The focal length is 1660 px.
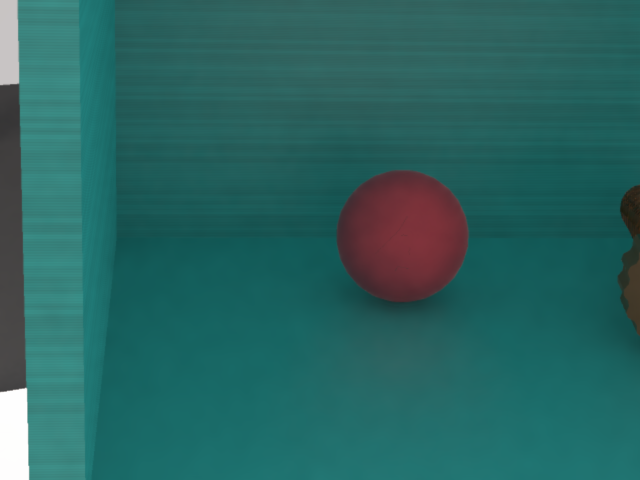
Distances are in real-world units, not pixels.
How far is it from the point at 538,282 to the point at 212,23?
0.446ft

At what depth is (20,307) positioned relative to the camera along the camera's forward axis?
3144mm

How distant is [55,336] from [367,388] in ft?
0.388

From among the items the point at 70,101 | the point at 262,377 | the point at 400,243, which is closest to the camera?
the point at 70,101

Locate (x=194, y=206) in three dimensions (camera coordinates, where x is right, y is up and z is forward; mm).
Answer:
(-43, 11, 563)

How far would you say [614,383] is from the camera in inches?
17.39

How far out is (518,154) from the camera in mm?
568

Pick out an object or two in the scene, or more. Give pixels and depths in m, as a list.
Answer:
- ball [402,236]: 0.482 m

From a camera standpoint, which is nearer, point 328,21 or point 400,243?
point 400,243

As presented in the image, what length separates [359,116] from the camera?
0.559 meters

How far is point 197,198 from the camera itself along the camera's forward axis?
562 millimetres

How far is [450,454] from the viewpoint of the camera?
15.48 inches

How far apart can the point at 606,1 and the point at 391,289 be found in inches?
5.41

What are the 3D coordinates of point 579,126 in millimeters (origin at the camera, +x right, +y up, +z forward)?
(89, 39, 567)

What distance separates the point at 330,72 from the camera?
21.83 inches

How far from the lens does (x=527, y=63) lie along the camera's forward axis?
55.9 centimetres

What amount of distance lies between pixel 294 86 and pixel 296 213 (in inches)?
1.73

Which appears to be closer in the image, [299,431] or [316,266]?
[299,431]
